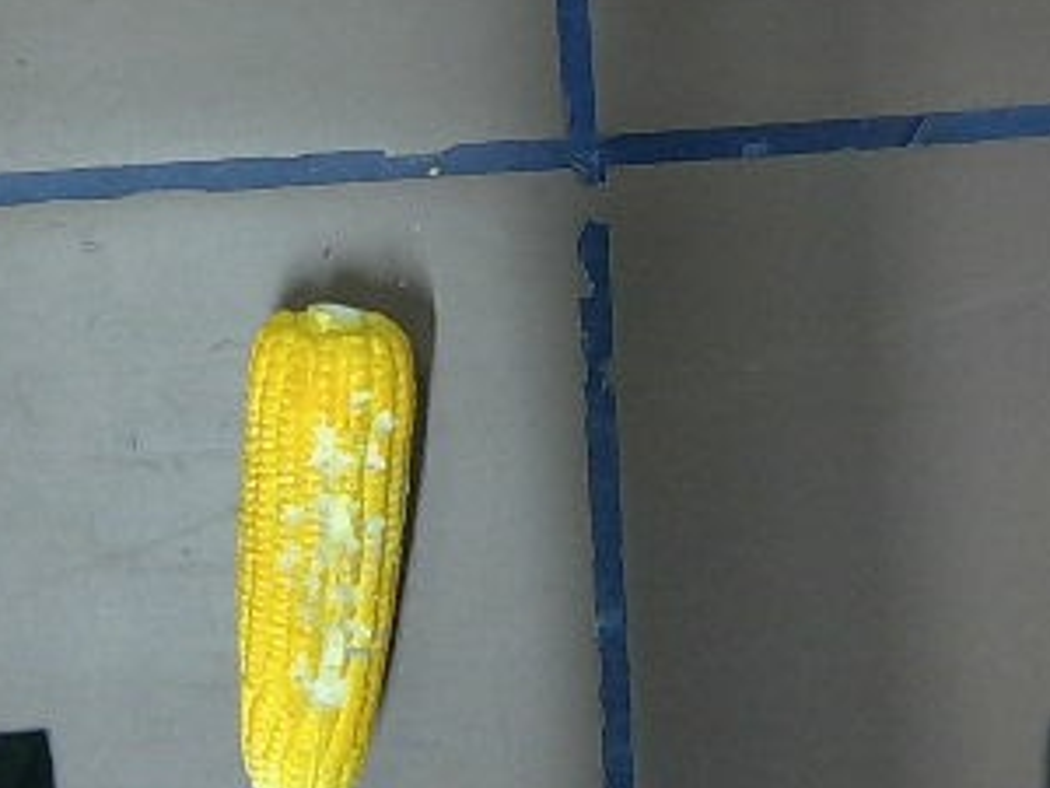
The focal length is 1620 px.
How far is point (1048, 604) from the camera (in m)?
0.52
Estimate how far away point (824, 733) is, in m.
0.53
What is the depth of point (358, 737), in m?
0.50
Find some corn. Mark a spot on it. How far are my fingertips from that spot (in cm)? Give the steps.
Where the fingertips would meet: pixel (537, 762), depth: about 16.0 cm
Corn: pixel (327, 376), depth: about 47.7 cm
Forward = object depth - fingertip depth = 47.7 - 16.0 = 31.7 cm
Right of the fingertips: about -3.9 cm
Down from the fingertips: about 0.2 cm
Total distance = sqrt(forward^2 + right^2 + down^2) = sqrt(31.7^2 + (-3.9)^2 + 0.2^2) = 31.9 cm
